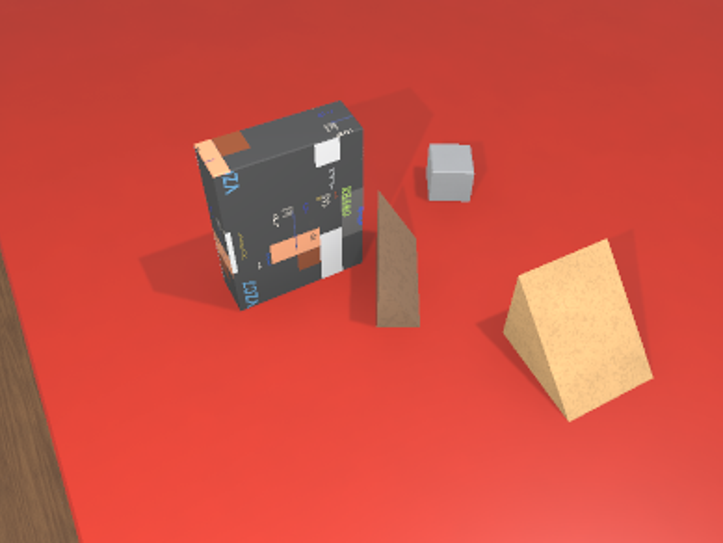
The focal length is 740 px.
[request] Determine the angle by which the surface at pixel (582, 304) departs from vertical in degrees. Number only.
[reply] 51
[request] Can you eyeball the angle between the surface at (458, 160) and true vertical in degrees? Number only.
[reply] 90
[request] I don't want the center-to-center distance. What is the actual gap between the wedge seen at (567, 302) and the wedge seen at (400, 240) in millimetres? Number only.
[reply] 56
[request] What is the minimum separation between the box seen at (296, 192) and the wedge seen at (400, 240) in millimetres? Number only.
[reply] 10
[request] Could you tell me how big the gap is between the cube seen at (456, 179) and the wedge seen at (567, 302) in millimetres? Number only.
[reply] 114
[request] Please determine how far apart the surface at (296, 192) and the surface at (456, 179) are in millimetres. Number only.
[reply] 153
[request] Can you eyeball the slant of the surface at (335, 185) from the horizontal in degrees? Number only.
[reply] 90
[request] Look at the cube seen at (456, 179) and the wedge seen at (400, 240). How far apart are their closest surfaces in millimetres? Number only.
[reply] 39
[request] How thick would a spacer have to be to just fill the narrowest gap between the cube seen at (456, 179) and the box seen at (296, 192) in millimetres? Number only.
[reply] 74
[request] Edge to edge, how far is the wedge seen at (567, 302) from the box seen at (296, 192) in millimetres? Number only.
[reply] 112
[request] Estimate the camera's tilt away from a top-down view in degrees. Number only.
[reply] 39
